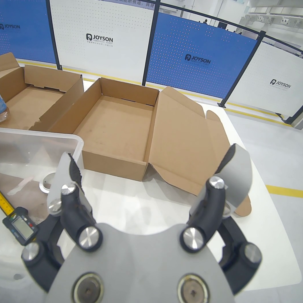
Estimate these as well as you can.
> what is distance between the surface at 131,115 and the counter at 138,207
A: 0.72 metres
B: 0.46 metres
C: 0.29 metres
C
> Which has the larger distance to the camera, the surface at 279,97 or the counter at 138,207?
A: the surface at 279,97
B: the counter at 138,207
A
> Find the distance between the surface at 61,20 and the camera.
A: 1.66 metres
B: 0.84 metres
A
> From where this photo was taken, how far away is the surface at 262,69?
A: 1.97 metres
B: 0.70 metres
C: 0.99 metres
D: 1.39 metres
A
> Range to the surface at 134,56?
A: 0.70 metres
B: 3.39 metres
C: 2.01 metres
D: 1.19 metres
C
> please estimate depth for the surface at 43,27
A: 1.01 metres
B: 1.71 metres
B
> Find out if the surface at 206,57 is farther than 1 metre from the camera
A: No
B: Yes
B
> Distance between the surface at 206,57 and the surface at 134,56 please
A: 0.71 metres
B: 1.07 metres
B
